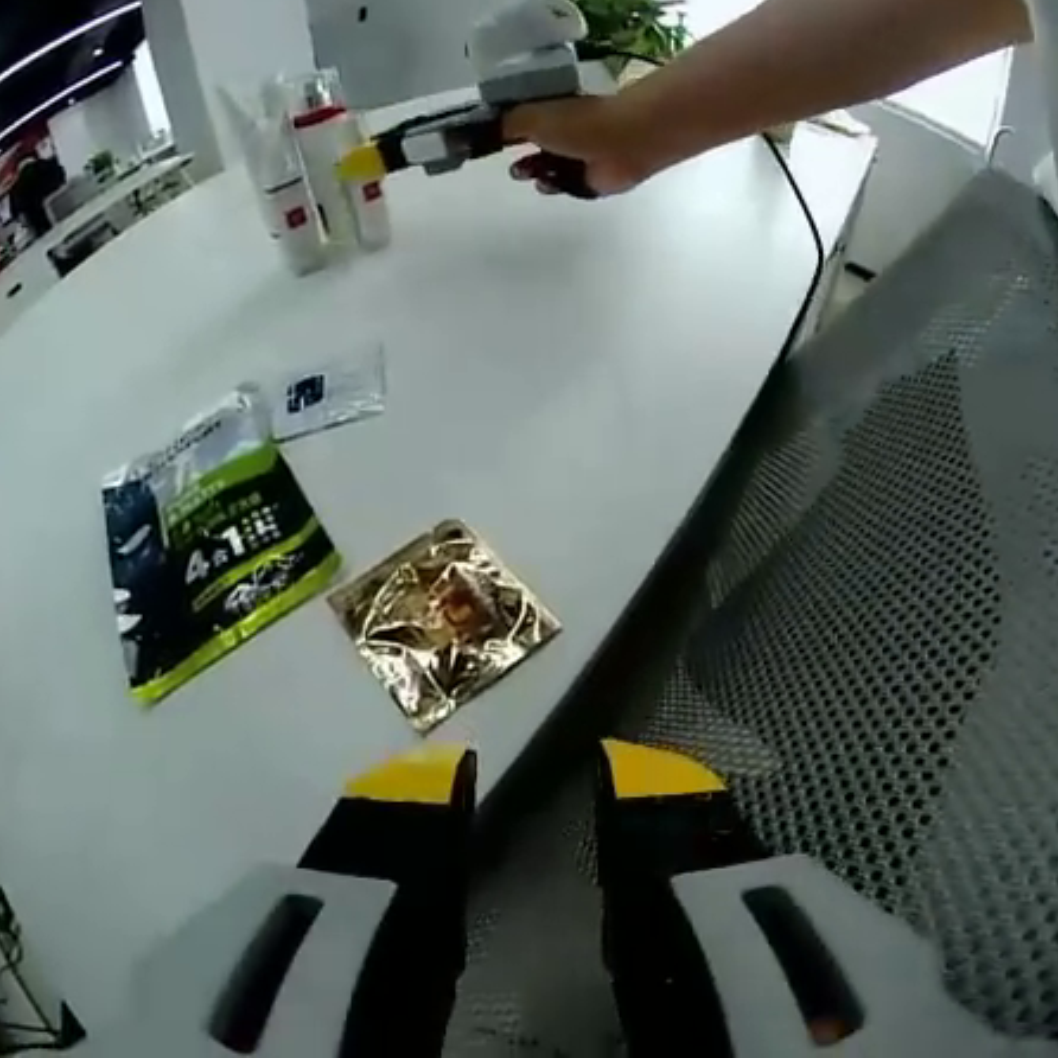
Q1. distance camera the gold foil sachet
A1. 17.3 centimetres.

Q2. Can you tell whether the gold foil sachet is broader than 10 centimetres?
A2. No.

